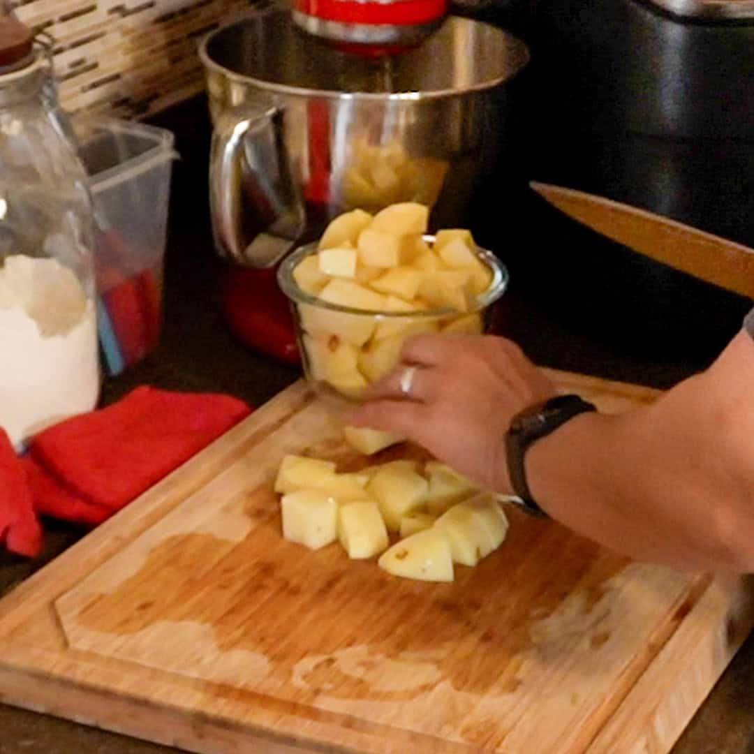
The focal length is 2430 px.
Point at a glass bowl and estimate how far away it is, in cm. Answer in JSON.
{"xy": [368, 330], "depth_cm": 149.2}
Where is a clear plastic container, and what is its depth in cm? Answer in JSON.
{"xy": [128, 232], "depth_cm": 159.6}
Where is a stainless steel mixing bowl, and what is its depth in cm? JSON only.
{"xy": [347, 128], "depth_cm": 152.0}
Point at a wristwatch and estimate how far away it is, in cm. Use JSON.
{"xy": [533, 433], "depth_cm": 132.0}
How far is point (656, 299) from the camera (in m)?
1.58
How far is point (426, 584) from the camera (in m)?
1.36
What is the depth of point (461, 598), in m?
1.34
